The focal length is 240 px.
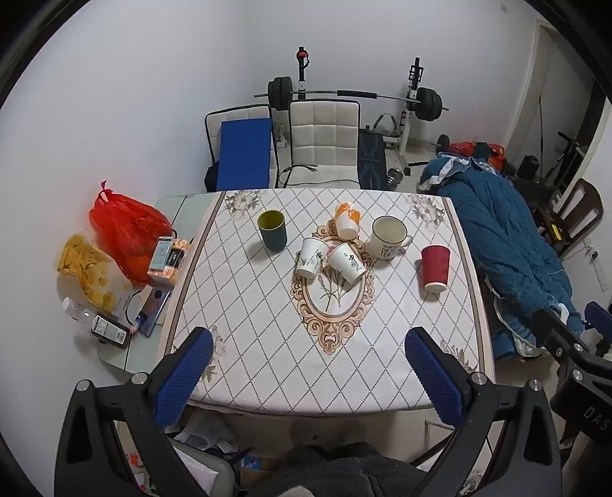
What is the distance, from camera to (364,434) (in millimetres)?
901

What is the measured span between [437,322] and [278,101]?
190.5cm

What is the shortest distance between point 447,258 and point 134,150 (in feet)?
3.61

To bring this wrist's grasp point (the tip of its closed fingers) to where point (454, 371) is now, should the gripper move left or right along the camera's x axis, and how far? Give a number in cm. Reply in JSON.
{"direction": "right", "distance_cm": 5.9}

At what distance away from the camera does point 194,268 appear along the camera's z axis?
640 mm

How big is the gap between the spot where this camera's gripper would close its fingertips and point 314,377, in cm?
41.1

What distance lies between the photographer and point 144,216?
58.4 centimetres

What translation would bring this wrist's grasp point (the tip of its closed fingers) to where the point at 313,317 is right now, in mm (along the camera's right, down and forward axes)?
(15, 105, 422)

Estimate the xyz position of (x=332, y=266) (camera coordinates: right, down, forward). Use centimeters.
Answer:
(6.4, 1.8, 58.6)

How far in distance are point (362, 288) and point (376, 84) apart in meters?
2.12

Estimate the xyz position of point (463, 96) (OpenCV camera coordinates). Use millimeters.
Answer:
(1625, -1692, 1592)

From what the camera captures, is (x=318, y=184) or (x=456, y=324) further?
(x=318, y=184)

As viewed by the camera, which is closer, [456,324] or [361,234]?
[456,324]

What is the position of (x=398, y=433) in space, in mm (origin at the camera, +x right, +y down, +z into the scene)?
(464, 893, 887)

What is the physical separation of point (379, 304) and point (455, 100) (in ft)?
8.17

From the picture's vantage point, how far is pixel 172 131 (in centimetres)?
84.2

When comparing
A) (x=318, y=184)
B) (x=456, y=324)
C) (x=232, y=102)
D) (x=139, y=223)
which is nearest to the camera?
(x=456, y=324)

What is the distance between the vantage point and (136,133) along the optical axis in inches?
24.29

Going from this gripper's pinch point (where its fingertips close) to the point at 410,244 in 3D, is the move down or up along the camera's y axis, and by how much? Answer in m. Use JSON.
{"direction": "up", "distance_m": 0.077}

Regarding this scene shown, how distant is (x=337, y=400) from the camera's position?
0.44 meters

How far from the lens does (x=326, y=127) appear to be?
1.18m

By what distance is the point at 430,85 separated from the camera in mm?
1594

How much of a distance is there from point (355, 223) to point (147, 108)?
92.4 centimetres

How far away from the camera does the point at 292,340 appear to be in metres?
0.52

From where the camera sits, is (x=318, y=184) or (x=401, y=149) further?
(x=401, y=149)

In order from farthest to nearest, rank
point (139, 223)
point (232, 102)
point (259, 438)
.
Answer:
point (232, 102) → point (259, 438) → point (139, 223)

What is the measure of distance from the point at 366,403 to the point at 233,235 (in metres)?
0.59
